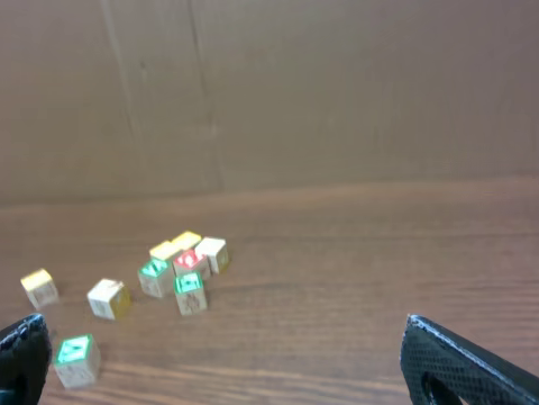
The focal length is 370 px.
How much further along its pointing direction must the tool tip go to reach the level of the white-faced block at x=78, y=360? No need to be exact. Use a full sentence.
The forward distance from the fingertips along the gripper's pointing direction to the white-faced block at x=78, y=360 is 16 cm.

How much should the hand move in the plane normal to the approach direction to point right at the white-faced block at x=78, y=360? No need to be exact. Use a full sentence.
Aligning the claw with the white-faced block at x=78, y=360 in gripper coordinates takes 13 cm to the left and 19 cm down.

